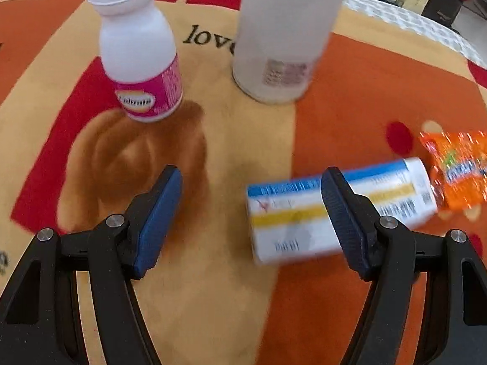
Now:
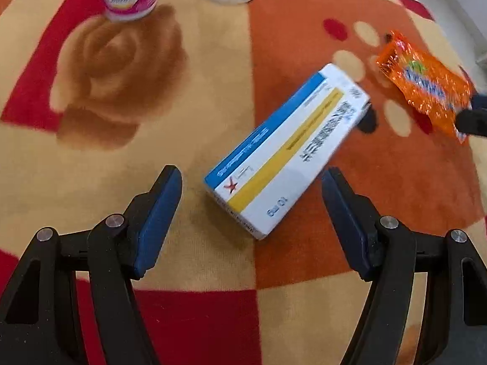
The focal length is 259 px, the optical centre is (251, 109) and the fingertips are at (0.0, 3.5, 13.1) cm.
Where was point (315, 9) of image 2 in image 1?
[378, 104]
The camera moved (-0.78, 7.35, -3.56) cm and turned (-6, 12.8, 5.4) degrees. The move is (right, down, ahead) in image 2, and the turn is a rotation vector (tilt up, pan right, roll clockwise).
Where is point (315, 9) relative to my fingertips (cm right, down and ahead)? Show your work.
Same point in image 1: (378, 104)
Lens distortion: too large to triangulate
Depth ≈ 25.5 cm
Right of the camera ≈ 6.8 cm
Down from the camera ≈ -10.6 cm
From the fingertips = (right, down, depth) - fingertips = (6.8, -10.6, 25.5) - (0.0, 3.5, 13.1) = (6.8, -14.1, 12.4) cm
Between the fingers? no
